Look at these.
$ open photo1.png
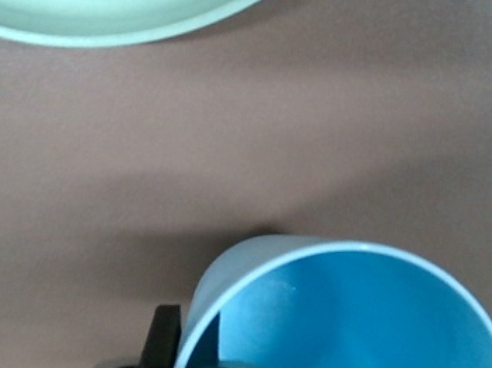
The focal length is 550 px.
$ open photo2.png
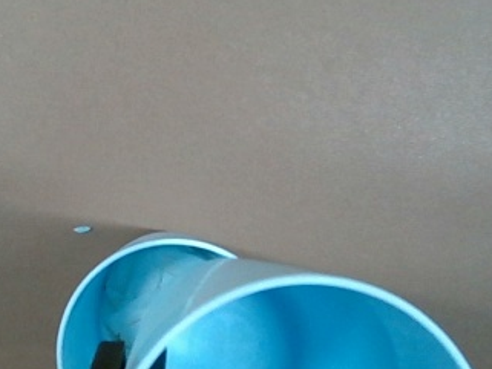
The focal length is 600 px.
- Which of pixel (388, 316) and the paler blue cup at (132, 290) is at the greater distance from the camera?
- The paler blue cup at (132, 290) is farther.
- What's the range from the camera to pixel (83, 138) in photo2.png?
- Approximately 26.1cm.
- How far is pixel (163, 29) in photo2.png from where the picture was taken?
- Looks like 26.2cm.
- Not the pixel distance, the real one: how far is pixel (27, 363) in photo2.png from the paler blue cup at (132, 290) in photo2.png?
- roughly 6.0cm
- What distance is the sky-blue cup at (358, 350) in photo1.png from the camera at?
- 19.5cm or so.
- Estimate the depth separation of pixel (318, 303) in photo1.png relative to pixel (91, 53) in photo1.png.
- The gap is 3.0cm.
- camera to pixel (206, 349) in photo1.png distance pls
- Roughly 13.6cm from the viewpoint.
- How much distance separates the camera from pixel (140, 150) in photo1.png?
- Estimated at 18.9cm.
